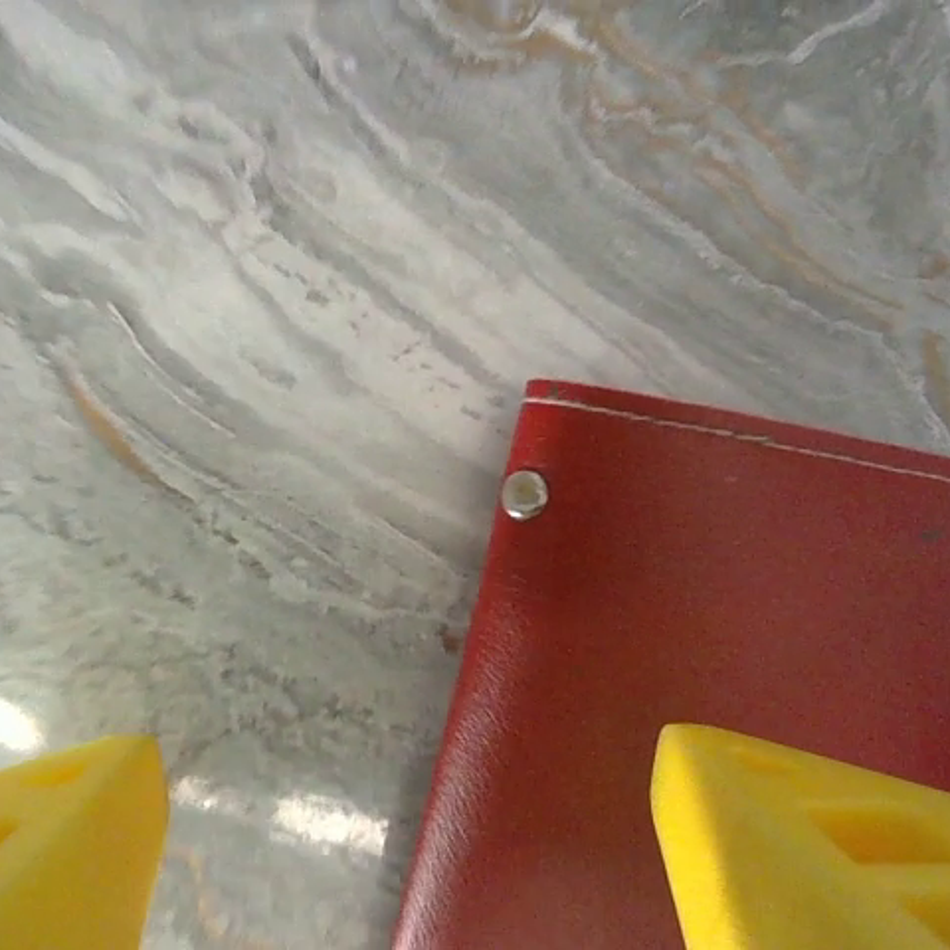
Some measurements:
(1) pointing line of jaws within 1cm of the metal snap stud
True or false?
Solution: False.
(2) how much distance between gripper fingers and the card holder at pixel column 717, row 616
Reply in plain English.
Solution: About 4.7cm from the card holder.
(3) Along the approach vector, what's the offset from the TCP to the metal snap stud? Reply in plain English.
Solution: Approximately 2.5cm.
